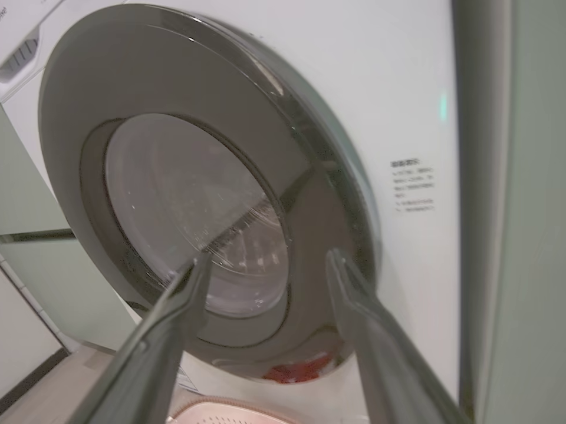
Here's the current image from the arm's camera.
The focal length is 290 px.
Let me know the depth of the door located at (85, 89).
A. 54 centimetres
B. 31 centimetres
B
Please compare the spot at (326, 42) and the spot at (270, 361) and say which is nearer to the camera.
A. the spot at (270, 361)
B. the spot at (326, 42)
B
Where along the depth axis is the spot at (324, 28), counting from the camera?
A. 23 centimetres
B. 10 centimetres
A
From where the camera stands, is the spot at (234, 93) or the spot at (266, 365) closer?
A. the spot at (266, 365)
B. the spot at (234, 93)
B
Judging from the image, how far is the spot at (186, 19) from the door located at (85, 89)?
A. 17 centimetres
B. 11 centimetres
A
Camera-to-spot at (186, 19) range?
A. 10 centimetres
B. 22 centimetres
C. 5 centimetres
B
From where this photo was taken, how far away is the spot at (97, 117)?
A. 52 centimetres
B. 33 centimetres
B
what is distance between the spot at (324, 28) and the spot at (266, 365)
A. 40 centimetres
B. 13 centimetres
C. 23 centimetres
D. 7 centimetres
A
